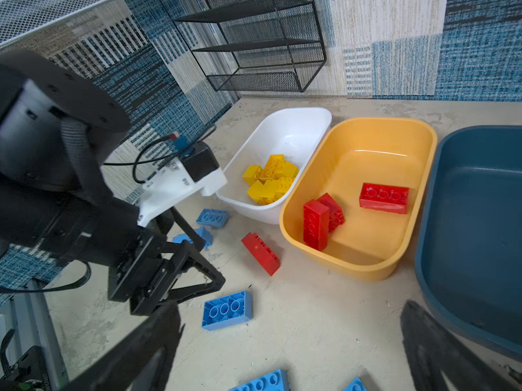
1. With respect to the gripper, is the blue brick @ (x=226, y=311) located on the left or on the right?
left
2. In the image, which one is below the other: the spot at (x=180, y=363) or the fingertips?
the spot at (x=180, y=363)
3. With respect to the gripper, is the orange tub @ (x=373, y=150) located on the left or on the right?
right
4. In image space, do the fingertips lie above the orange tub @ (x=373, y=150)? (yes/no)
no
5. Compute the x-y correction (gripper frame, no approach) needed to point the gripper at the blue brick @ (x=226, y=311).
left 3.4 in, down 7.1 in
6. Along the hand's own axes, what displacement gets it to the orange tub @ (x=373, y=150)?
right 5.8 in, down 1.3 in, forward 13.3 in
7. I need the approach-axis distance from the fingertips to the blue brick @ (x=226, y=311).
5.5 in
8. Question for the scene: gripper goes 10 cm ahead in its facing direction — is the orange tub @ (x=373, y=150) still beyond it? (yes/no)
yes
